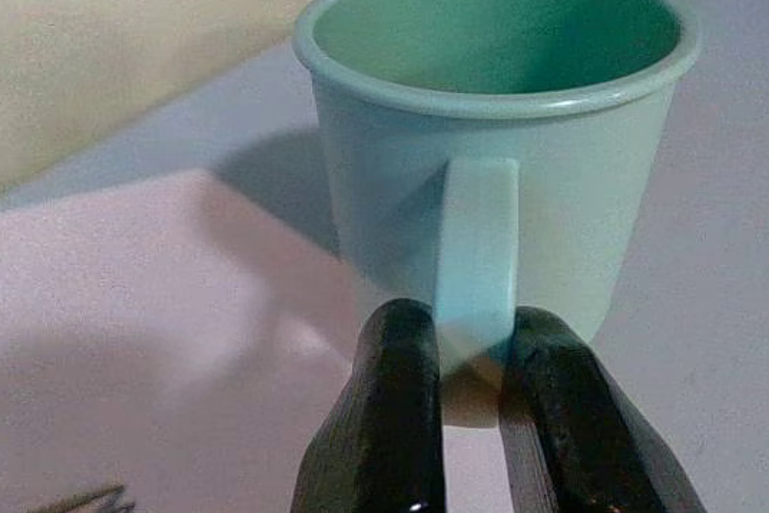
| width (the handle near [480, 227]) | 1.2cm |
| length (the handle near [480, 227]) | 3.5cm |
